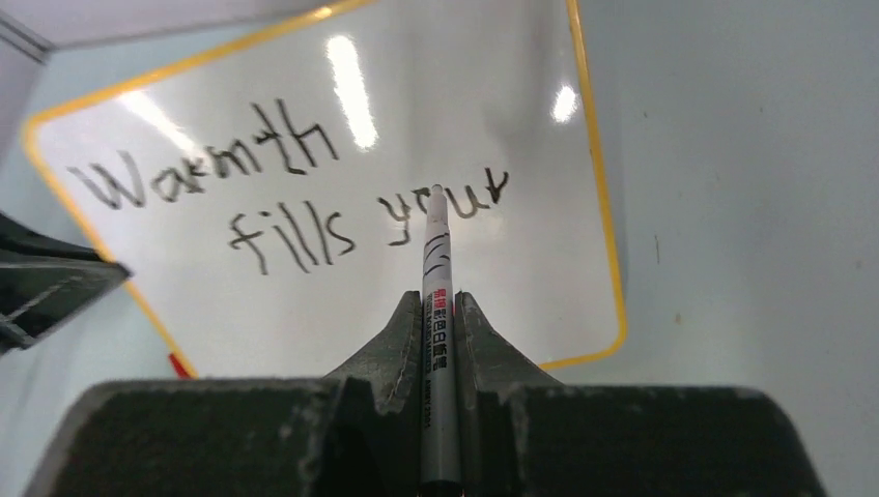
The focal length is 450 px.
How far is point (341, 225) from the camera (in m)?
0.293
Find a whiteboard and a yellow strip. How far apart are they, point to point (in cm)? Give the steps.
Whiteboard: pixel (243, 170), depth ~ 28.1 cm
Yellow strip: pixel (577, 40), depth ~ 23.4 cm
Gap across the image ~ 20.7 cm
Depth gap = 28.1 - 23.4 = 4.7 cm
Distance = sqrt(gap across the image**2 + depth gap**2) = sqrt(20.7**2 + 4.7**2) = 21.2 cm
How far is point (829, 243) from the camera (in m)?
0.335
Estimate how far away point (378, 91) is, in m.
0.253
